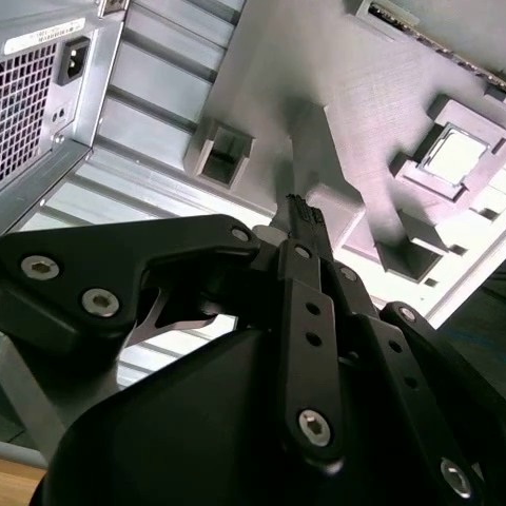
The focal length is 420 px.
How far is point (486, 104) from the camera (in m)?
0.287
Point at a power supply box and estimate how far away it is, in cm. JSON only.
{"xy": [20, 67], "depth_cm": 18.8}
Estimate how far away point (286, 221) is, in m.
0.154
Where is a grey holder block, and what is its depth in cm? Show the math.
Position in the image: (413, 257)
Opposite edges: (394, 273), (429, 224)
Span in pixels = sqrt((429 - 394)^2 + (273 - 224)^2) = 60 px
Physical span: about 4.9 cm
Depth = focal length * physical span / span in pixels = 420 * 4.9 / 60 = 34.3 cm
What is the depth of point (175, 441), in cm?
6.0
